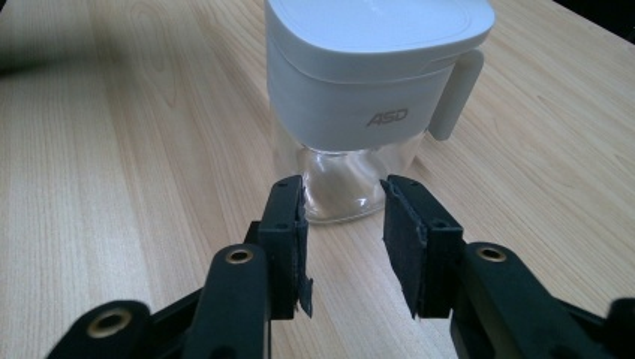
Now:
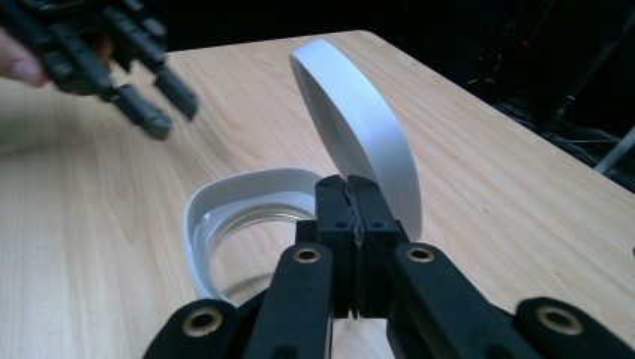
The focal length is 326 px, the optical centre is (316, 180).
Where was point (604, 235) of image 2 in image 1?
out of view
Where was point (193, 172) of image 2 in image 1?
[230, 52]
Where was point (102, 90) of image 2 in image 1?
moved
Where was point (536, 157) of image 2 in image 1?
[604, 51]
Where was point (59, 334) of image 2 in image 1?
[111, 177]
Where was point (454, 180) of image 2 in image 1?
[507, 69]
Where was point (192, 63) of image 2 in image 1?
out of view
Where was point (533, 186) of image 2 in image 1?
[598, 78]
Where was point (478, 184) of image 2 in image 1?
[533, 74]
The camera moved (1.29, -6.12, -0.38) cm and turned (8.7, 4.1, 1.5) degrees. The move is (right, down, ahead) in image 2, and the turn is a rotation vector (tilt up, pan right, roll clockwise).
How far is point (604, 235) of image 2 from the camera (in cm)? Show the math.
Match in image 1: out of view, so can't triangulate
Depth by eye ≈ 30.1 cm
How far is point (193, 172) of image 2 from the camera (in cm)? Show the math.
Match in image 1: (230, 52)
Lens distortion: small
With the camera's turn undone = (230, 52) rotated by (-8.7, -4.1, -1.5) degrees = (206, 107)
Disparity in y = 107 − 172 = -65 px
Pixels from centre = 107 − 180 = -73 px
Depth = (focal length × move down − pixels from centre × move ahead) / disparity = (326 × (-6.12) − (-73) × (-0.38)) / (-65) = (-1995.12 − 27.74) / (-65) = -2022.86 / (-65) = 31.1 cm
